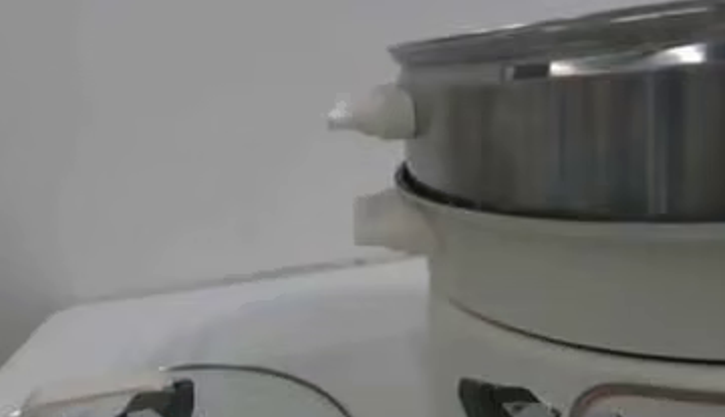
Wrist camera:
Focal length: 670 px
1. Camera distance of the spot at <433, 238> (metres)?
Roughly 0.337 metres from the viewpoint.
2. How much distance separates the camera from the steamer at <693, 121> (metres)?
It's about 0.239 metres away.
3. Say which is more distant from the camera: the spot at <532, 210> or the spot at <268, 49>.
I'd go with the spot at <268, 49>.
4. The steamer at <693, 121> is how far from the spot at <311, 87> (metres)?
Just about 0.477 metres.
